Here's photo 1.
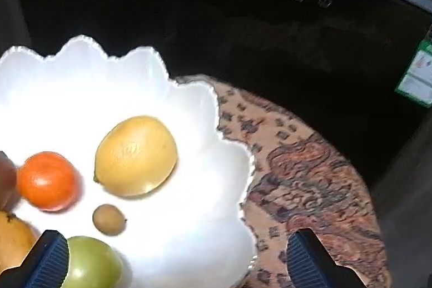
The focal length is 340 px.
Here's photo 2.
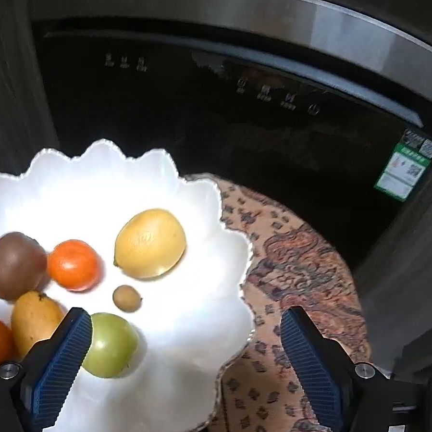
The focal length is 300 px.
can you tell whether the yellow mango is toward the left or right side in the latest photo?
Left

